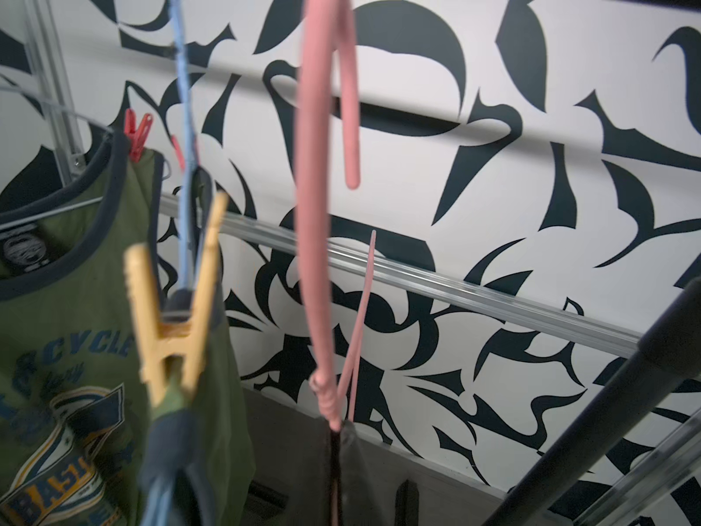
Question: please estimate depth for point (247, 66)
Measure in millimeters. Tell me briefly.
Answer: The camera sees point (247, 66) at a depth of 431 millimeters.

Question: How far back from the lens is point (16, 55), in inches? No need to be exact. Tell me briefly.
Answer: The estimated depth of point (16, 55) from the camera is 18 inches.

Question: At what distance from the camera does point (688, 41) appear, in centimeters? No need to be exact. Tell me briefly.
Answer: From where the picture was taken, point (688, 41) is about 31 centimeters away.

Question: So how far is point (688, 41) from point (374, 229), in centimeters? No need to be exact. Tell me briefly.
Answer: Measured in 3D, the distance from point (688, 41) to point (374, 229) is 39 centimeters.

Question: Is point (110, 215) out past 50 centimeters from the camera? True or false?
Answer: False

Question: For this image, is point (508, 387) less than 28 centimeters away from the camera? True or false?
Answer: False

